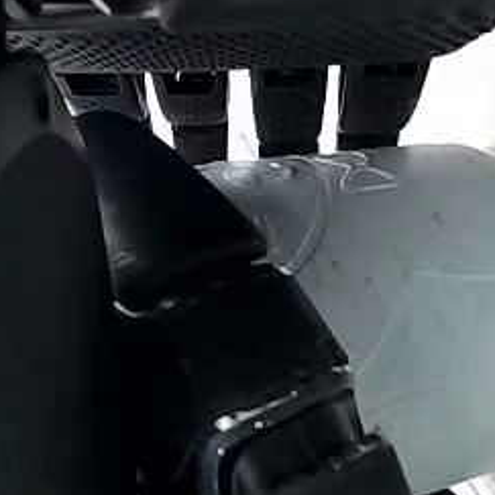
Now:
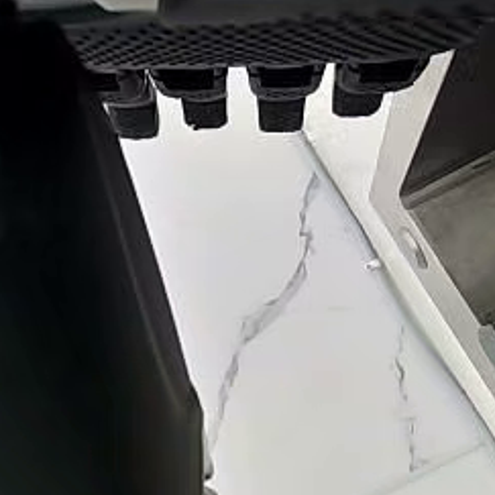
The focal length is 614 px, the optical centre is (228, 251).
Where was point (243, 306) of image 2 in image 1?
hidden
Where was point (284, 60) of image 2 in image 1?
on the gripper
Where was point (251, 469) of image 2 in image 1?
hidden
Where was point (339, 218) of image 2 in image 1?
hidden
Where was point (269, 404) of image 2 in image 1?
hidden
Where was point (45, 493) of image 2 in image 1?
on the gripper
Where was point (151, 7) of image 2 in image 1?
on the gripper
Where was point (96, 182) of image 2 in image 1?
on the gripper
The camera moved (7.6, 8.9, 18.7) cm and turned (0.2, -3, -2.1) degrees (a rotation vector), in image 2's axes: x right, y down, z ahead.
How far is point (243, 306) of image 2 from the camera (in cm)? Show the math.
In image 1: hidden, so can't triangulate
Estimated depth ≈ 49.6 cm
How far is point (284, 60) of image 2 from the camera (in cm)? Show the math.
In image 1: it moves with the camera, so can't triangulate
Estimated depth ≈ 8.7 cm
